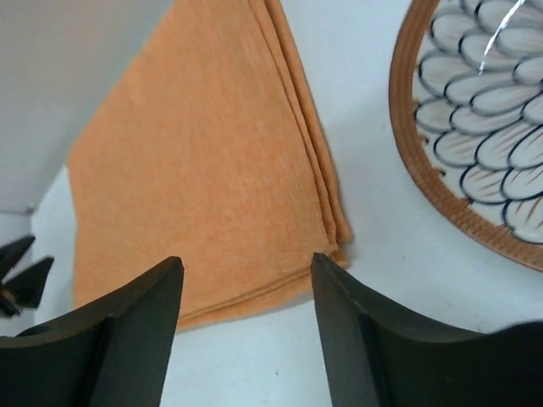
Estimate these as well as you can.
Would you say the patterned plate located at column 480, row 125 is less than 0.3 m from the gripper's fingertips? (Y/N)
Y

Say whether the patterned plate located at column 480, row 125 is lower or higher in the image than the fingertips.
higher

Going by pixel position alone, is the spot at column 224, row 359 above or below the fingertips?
below

